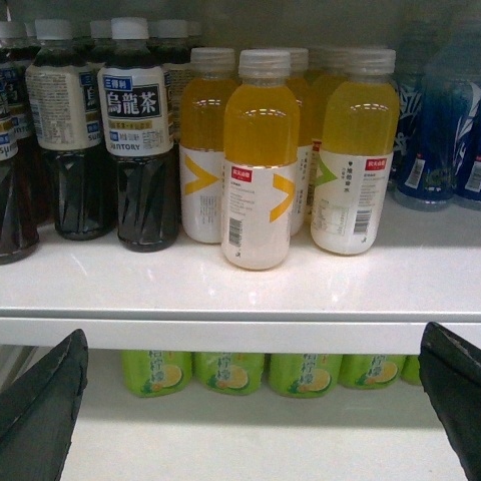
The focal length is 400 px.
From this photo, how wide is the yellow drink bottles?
0.059m

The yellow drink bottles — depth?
0.321m

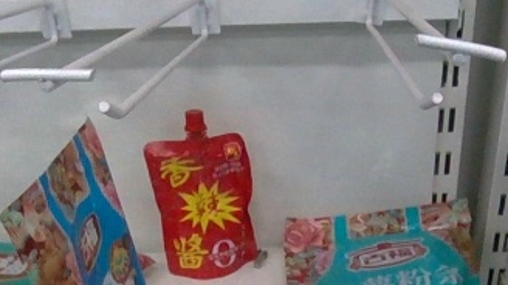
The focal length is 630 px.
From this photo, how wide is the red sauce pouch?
0.096m

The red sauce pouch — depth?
0.622m

